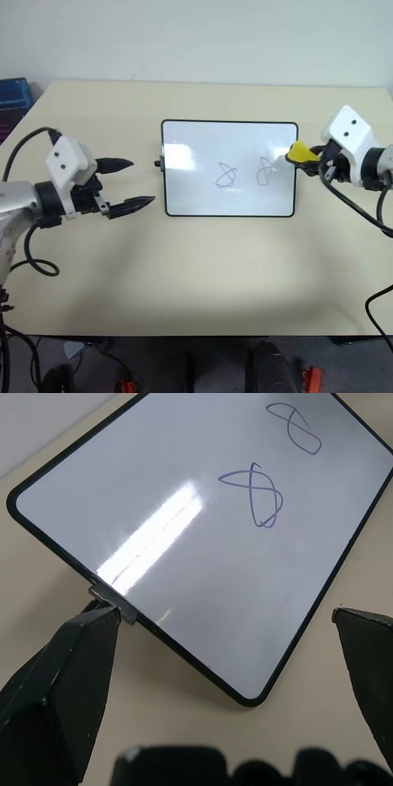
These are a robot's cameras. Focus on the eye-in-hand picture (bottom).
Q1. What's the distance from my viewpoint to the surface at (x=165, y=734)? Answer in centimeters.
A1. ~20.4 centimeters

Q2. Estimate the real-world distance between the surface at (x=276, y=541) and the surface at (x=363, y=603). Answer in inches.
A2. ~3.0 inches

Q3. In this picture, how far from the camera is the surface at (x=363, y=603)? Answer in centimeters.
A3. ~22.4 centimeters

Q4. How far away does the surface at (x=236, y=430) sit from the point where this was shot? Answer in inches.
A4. ~9.6 inches

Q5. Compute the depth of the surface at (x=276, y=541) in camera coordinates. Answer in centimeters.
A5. ~22.9 centimeters

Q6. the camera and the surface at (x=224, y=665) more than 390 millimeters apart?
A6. no

